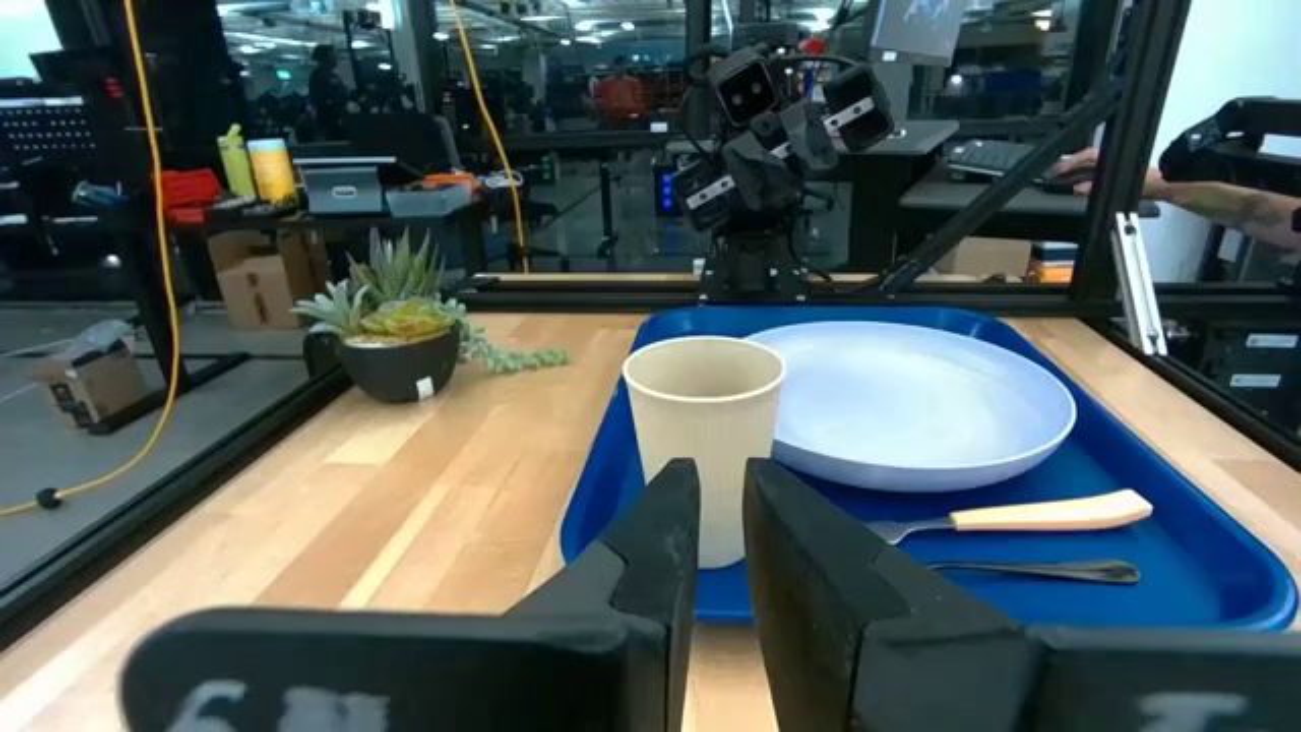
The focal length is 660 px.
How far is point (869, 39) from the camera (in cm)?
104.5
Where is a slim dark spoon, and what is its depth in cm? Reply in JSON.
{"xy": [1058, 570], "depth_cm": 33.9}
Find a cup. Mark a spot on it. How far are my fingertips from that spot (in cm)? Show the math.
Where the fingertips would meet: pixel (717, 488), depth: about 11.0 cm
Cup: pixel (702, 438), depth: about 31.4 cm
Ahead = object depth - fingertip depth = 31.4 - 11.0 = 20.4 cm
Right of the fingertips: about 1.2 cm
Down from the fingertips: about 1.2 cm
Straight-line distance = sqrt(ahead^2 + right^2 + down^2) = sqrt(20.4^2 + 1.2^2 + 1.2^2) = 20.5 cm
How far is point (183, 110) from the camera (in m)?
3.039
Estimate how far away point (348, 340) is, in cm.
53.3
